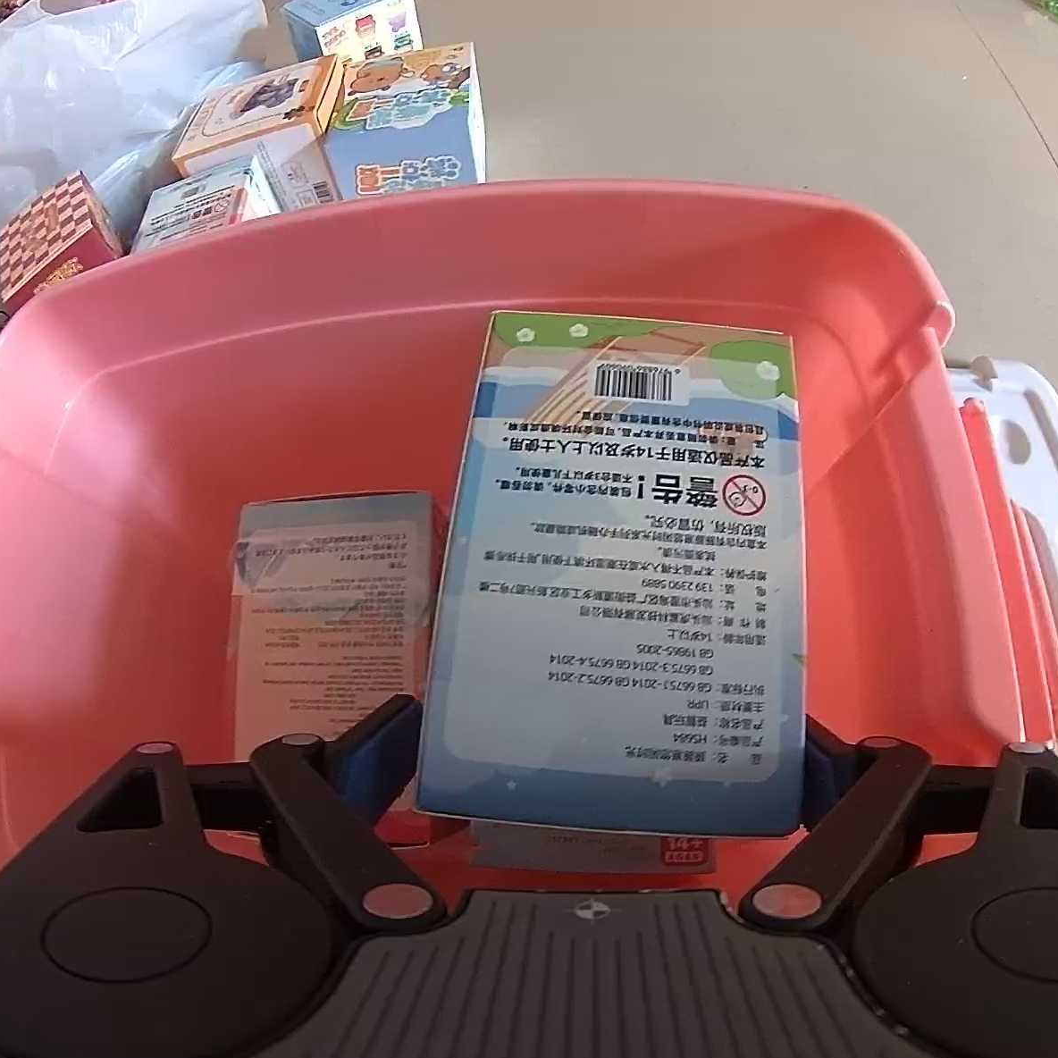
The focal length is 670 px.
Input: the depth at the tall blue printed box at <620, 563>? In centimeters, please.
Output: 12.2
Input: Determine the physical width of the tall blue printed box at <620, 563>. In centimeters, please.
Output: 6.7
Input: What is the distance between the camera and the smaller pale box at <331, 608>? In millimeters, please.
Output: 194
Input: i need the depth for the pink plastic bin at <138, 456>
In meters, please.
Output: 0.203
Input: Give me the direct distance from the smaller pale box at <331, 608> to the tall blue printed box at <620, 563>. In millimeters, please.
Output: 113
